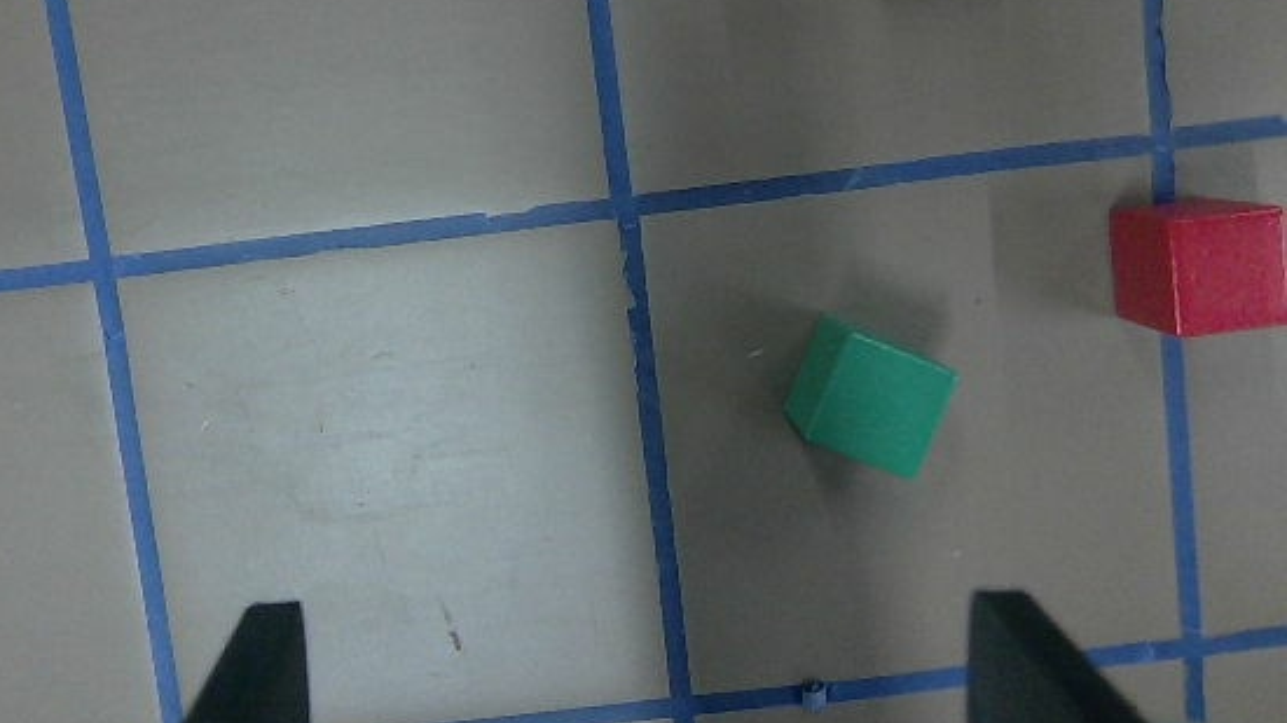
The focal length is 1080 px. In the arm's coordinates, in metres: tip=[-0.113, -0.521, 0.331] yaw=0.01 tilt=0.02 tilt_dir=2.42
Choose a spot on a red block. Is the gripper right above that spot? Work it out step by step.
Red block: pixel (1196, 263)
Going straight down, the gripper lands at: (585, 290)
Error right in the image ≈ 0.250 m
Error up in the image ≈ 0.015 m
Image right, in the arm's axes = (cos(yaw), sin(yaw)) = (cos(0.01), sin(0.01)) = (1.000, 0.010)
Image up, in the arm's axes = (-sin(yaw), cos(yaw)) = (-0.010, 1.000)
Move = error right × image right + error up × image up = 0.250 × (1.000, 0.010) + 0.015 × (-0.010, 1.000) = (0.250, 0.017) m
Target = tip + move = (-0.113, -0.521) + (0.250, 0.017) = (0.137, -0.504) m
Length of the move = √(0.250² + 0.017²) = 0.251 m
Lined up (within 0.02 m)? 0.251 ≥ 0.02, so no
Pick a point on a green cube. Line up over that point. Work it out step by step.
Green cube: pixel (869, 401)
Going straight down, the gripper lands at: (585, 290)
Error right in the image ≈ 0.119 m
Error up in the image ≈ -0.042 m
Image right, in the arm's axes = (cos(yaw), sin(yaw)) = (cos(0.01), sin(0.01)) = (1.000, 0.010)
Image up, in the arm's axes = (-sin(yaw), cos(yaw)) = (-0.010, 1.000)
Move = error right × image right + error up × image up = 0.119 × (1.000, 0.010) + (-0.042) × (-0.010, 1.000) = (0.119, -0.041) m
Target = tip + move = (-0.113, -0.521) + (0.119, -0.041) = (0.006, -0.562) m
Length of the move = √(0.119² + (-0.041)²) = 0.126 m
Lined up to begin with (within 0.02 m)? 0.126 ≥ 0.02, so no
